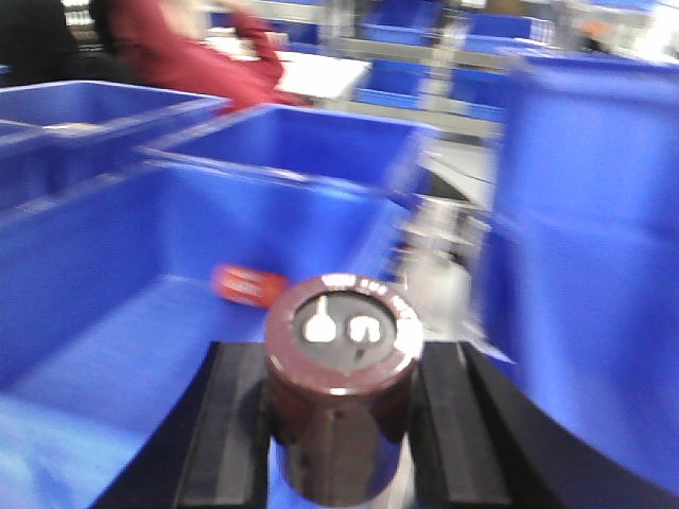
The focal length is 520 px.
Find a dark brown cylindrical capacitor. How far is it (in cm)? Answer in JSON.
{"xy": [341, 403], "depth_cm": 8.8}
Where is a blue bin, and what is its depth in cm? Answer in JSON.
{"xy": [96, 277], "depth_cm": 55.1}
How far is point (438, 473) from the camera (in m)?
0.080
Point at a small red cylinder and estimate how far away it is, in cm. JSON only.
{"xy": [249, 284], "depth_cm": 62.8}
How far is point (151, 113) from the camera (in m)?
0.843
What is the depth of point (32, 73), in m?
1.247
